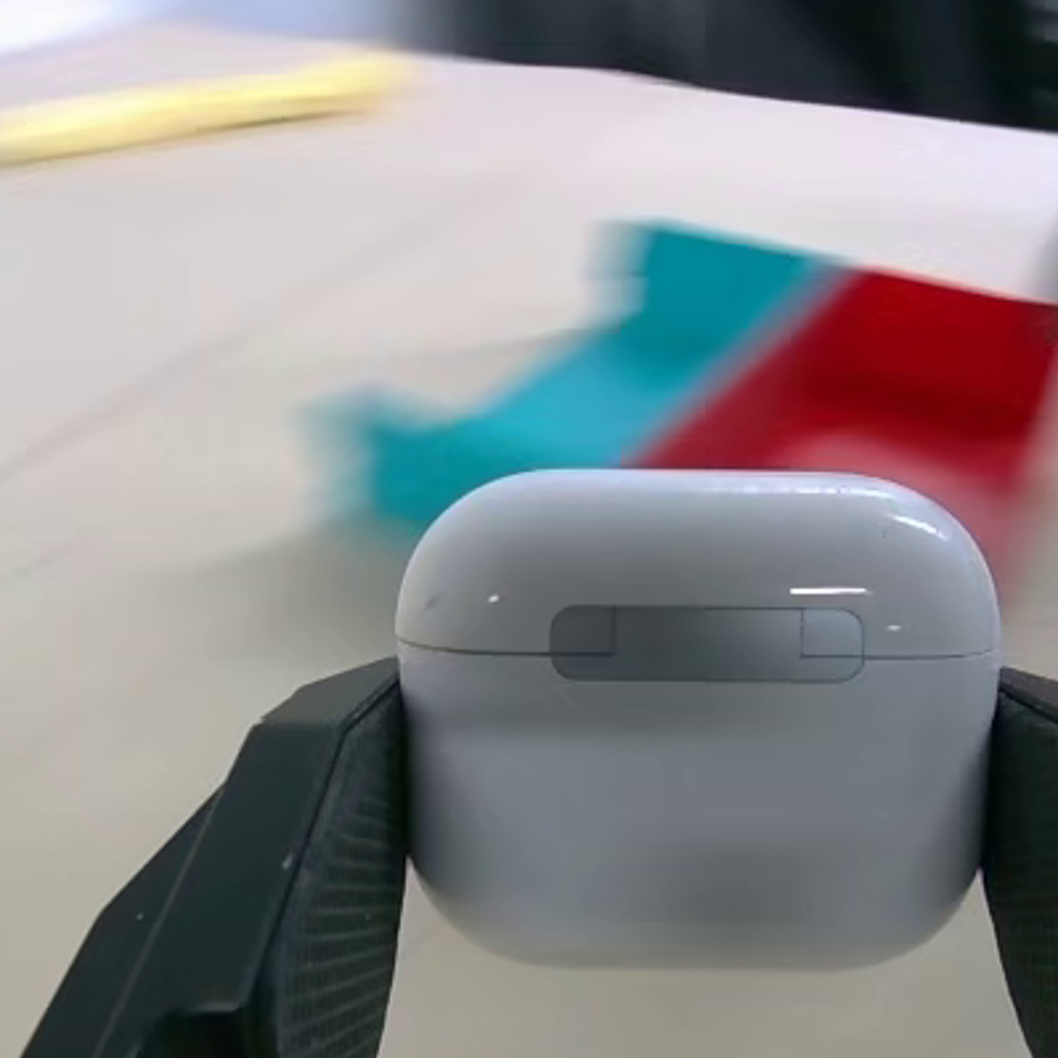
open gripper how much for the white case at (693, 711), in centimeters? 4.9 cm.
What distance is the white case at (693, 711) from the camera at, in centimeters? 8.5 cm.
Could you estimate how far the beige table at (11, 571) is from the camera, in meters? 0.255 m.
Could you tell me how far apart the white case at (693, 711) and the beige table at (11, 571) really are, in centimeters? 23.2 cm.
